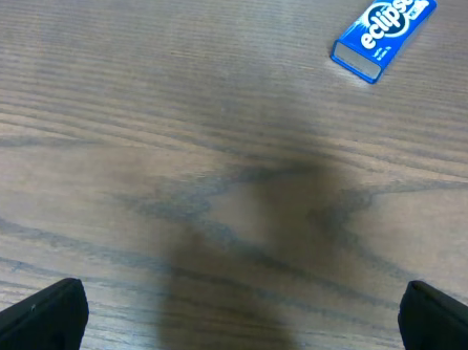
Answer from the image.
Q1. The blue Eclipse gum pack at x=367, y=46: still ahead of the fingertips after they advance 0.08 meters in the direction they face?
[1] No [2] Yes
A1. 2

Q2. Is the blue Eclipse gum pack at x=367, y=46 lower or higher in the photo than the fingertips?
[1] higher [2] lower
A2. 1

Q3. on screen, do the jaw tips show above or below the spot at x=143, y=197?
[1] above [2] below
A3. 2

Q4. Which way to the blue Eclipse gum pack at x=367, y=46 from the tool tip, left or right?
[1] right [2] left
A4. 1

